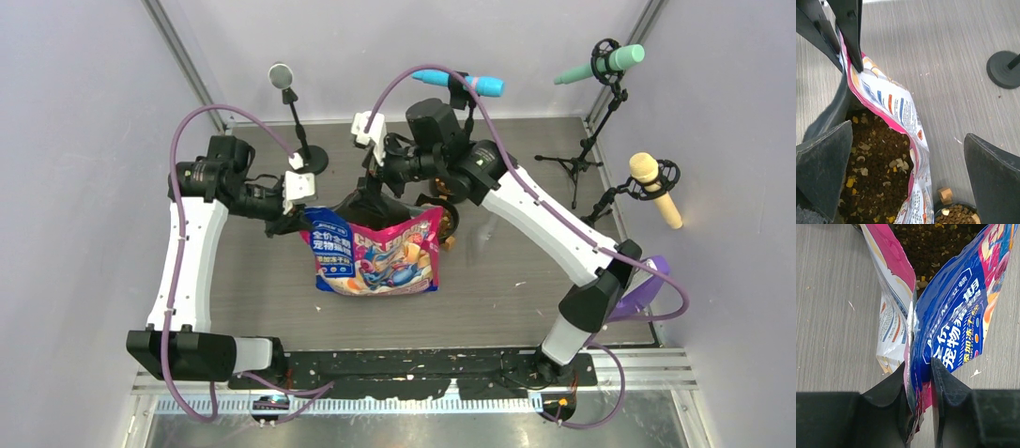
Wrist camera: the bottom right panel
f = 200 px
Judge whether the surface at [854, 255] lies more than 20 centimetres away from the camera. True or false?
true

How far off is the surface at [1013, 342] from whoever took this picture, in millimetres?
377 millimetres

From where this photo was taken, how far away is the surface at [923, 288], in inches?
12.4 inches

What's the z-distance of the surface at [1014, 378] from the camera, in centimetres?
37.4 centimetres

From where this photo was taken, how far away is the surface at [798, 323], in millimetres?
463 millimetres

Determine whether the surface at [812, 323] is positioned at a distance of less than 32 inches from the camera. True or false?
true

